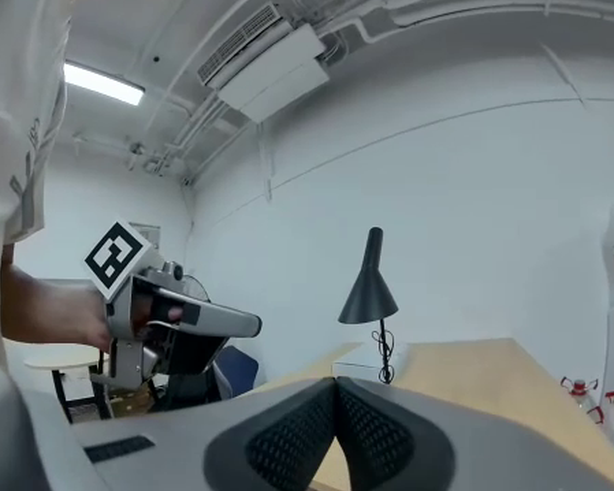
Give me the range from the camera to the lamp at (x=371, y=290). (in m)
0.43m
Point (x=253, y=156) is how far from the camera? (in m)
2.31m
Along the viewing direction, how far away is point (x=465, y=160)? (in m)
0.99m
Point (x=207, y=222) is how far from the camera? (in m)
2.78m
How far are the lamp at (x=371, y=290) and point (x=207, y=222) from each other? (in m)
2.82m
How do point (x=167, y=283) and point (x=423, y=168) compare, which is closer to the camera?
point (x=167, y=283)
whether point (x=157, y=240) is farther from the viewer than point (x=183, y=129)
Yes or no?
yes
